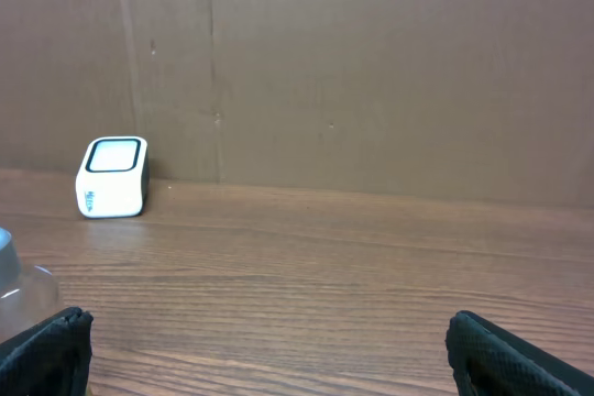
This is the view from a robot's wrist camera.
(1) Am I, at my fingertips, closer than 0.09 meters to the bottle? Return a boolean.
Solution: false
